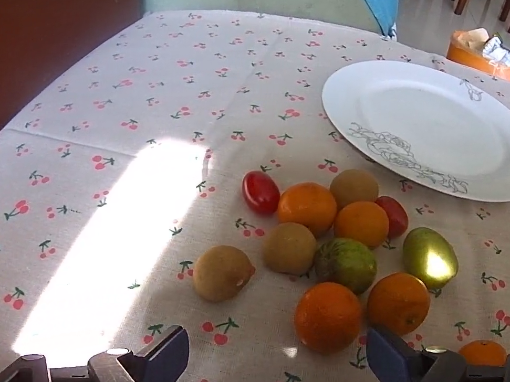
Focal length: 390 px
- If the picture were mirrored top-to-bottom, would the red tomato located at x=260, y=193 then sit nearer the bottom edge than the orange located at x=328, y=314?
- yes
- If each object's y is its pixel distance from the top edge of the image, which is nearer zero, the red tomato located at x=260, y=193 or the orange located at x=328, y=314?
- the red tomato
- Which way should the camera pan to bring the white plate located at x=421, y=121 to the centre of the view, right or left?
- right
